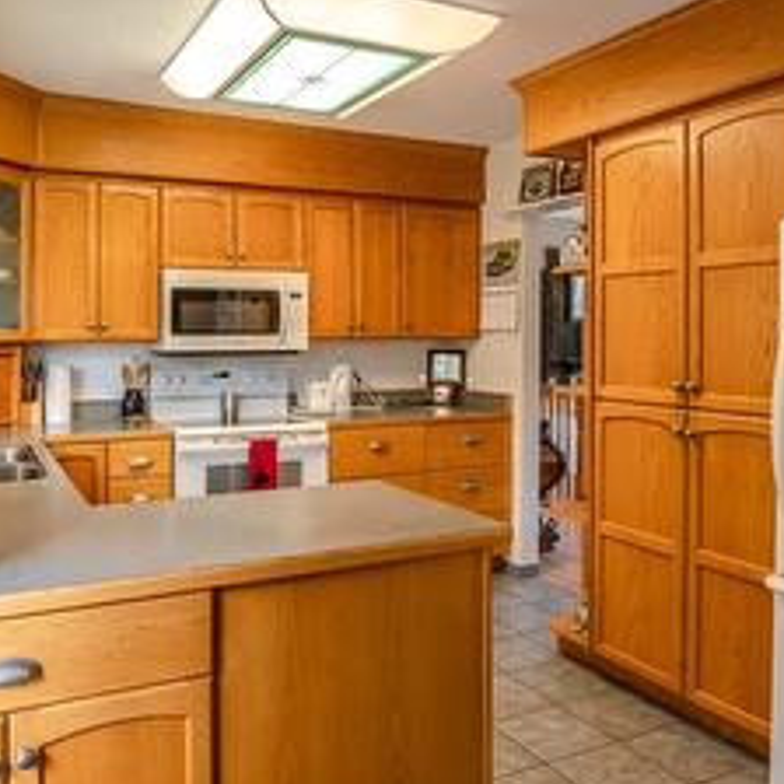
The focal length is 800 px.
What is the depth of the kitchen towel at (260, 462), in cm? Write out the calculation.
Edges: (262, 436), (262, 490)
Actual size: about 25.6 cm
Size in the image = 490 - 436 = 54 px
Distance = focal length * actual size / size in the image = 800 * 25.6 / 54 = 379.3 cm
